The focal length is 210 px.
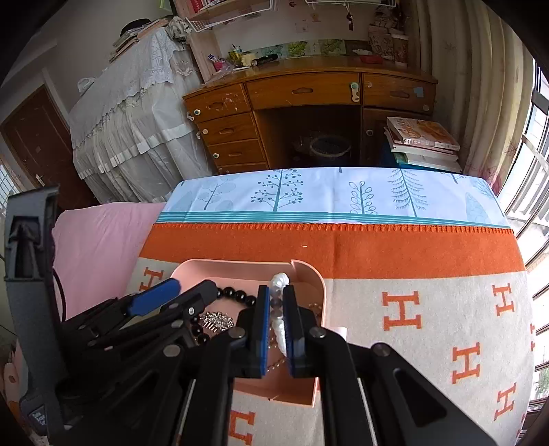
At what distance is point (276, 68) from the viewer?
721mm

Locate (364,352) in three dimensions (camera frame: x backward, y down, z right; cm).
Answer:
(-6.3, 4.2, 3.3)

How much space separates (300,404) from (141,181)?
5.025ft

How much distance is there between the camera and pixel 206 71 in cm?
90.3

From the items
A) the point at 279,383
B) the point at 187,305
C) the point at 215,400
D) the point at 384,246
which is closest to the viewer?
the point at 215,400

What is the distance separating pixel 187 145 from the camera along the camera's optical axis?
1062mm

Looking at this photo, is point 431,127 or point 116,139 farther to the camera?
point 116,139

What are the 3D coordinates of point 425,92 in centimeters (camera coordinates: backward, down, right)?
(-53.1, -58.7, 61.2)

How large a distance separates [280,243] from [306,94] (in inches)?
30.09

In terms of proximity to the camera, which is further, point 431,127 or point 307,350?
point 431,127

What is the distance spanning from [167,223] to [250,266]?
0.22 m

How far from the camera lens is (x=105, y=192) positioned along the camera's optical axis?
4.827 ft

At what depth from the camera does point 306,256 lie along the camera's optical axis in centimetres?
25.1

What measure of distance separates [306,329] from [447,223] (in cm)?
28.1

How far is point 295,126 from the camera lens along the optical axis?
44.99 inches

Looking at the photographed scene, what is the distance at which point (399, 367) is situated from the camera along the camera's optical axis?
0.05m

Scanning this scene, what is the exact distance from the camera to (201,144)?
3.794ft

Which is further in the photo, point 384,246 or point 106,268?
point 106,268

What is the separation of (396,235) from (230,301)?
22.3cm

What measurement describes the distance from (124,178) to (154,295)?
1.52 m

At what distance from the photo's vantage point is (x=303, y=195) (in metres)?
0.31

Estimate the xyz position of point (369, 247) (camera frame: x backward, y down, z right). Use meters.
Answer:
(-0.237, 0.013, 0.114)

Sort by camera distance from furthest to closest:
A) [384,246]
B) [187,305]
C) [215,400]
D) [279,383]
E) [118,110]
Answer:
[118,110] → [384,246] → [279,383] → [187,305] → [215,400]
